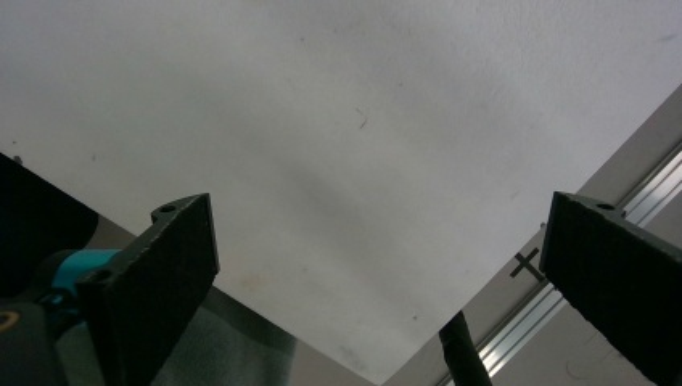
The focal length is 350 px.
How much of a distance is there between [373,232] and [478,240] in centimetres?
4.9

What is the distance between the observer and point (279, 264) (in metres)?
0.152

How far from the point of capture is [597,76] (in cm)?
14.4

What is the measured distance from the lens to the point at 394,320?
0.166 metres

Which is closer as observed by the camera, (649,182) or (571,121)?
(571,121)

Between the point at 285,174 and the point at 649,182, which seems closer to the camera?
the point at 285,174

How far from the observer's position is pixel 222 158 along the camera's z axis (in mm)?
139

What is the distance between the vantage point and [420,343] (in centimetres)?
17.1

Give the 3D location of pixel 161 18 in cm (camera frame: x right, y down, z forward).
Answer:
(-6.4, -6.2, 12.4)

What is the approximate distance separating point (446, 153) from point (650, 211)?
2.124ft

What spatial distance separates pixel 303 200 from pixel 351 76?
5.4 cm

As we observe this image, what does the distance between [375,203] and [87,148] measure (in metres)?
0.115

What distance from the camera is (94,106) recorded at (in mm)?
129

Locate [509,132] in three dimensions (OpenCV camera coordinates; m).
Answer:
(0.072, -0.025, 0.148)

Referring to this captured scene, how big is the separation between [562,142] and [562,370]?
2.453 ft

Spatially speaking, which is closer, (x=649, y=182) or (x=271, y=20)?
(x=271, y=20)

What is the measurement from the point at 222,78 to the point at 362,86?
5.4cm

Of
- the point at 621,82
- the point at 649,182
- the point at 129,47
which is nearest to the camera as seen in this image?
the point at 129,47

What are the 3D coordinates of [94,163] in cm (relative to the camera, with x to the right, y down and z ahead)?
(-9.5, -1.1, 13.4)

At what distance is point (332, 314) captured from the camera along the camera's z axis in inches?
6.35

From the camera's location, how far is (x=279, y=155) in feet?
0.463

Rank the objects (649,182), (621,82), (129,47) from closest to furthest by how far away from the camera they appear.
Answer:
(129,47) < (621,82) < (649,182)

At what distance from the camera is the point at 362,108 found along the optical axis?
0.140 metres
